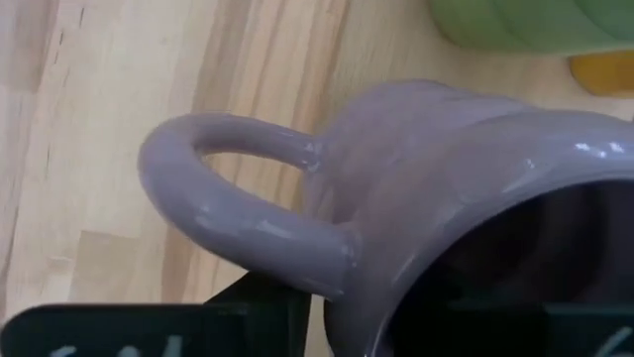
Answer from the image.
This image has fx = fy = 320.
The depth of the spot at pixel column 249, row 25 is 27.4 cm.
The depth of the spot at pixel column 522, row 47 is 12.6 cm.
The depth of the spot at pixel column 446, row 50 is 16.3 cm.
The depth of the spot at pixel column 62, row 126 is 25.4 cm.
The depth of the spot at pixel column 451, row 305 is 5.7 cm.
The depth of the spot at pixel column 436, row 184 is 7.1 cm.
